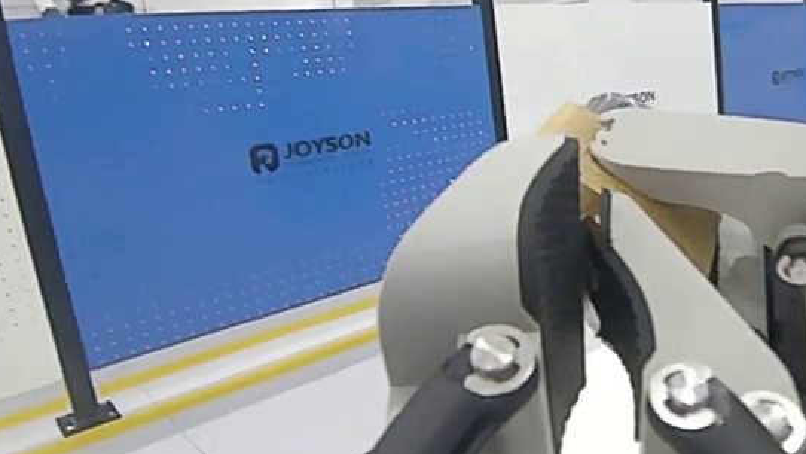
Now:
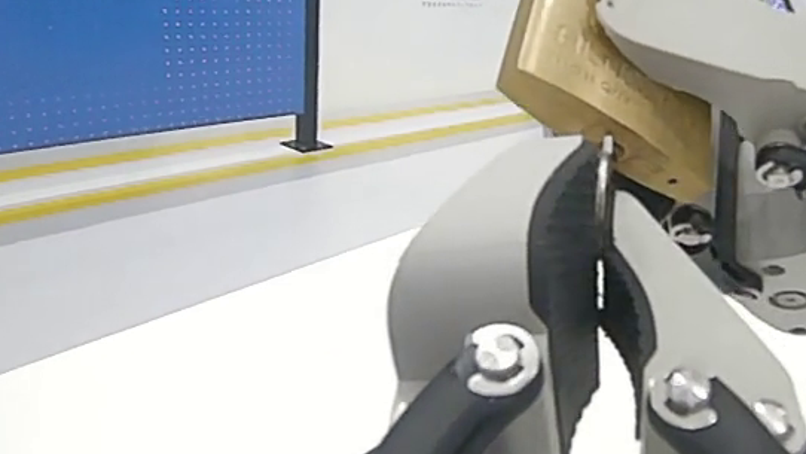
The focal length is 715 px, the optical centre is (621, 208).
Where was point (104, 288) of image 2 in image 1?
[350, 427]
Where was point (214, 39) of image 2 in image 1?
[425, 189]
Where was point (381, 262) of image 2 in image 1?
hidden
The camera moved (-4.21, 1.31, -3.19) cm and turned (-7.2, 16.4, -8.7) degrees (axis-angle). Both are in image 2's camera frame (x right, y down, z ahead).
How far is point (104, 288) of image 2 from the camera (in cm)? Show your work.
Same point in image 1: (350, 427)
Lens distortion: too large to triangulate
Estimated depth: about 156.6 cm
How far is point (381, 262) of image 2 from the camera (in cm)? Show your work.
Same point in image 1: hidden, so can't triangulate
Estimated depth: about 60.1 cm
